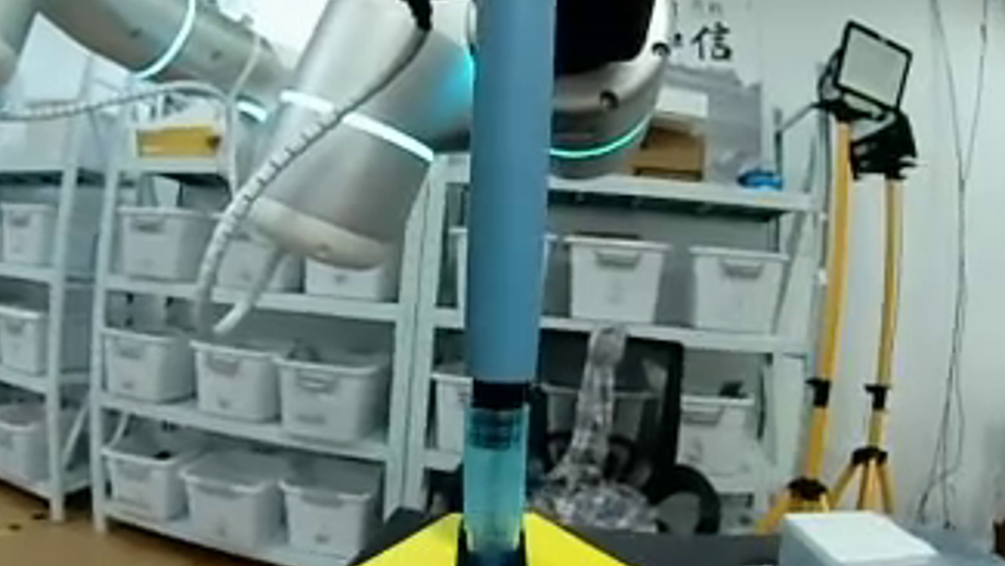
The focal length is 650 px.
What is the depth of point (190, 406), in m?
1.968
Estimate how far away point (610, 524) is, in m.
1.457
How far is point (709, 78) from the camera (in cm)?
229.3
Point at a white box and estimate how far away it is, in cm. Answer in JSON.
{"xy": [734, 301], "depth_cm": 177.2}
